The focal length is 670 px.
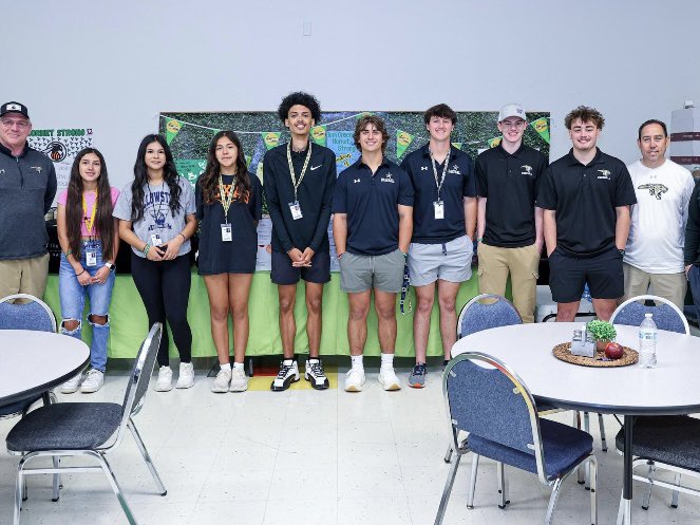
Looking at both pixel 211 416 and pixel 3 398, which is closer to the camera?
pixel 3 398

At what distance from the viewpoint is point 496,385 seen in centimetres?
215

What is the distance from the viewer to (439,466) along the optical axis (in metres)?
3.22

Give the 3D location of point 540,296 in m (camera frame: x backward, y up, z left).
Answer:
(-5.57, -0.28, -1.60)

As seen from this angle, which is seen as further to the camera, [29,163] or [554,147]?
[554,147]

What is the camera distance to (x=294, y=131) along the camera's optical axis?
4274 mm

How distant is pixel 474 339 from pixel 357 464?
948mm

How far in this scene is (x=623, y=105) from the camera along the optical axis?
6243mm

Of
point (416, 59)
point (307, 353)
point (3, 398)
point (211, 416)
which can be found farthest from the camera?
point (416, 59)

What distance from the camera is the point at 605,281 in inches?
154

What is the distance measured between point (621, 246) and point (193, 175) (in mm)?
3756

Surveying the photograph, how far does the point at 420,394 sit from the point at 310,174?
5.15 ft

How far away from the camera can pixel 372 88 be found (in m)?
6.17

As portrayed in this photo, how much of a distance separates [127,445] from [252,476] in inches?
32.4

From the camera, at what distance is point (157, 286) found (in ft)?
14.2

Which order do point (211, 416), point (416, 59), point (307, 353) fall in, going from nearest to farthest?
point (211, 416), point (307, 353), point (416, 59)

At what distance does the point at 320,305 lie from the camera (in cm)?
451

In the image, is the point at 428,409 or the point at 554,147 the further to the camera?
the point at 554,147

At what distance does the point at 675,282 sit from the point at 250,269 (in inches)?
104

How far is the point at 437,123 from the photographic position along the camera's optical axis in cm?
422

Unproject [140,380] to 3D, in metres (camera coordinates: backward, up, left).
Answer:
(-2.60, -0.46, 0.81)

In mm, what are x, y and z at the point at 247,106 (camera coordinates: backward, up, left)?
(-6175, 1436, 940)

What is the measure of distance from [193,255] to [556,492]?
3.07 meters
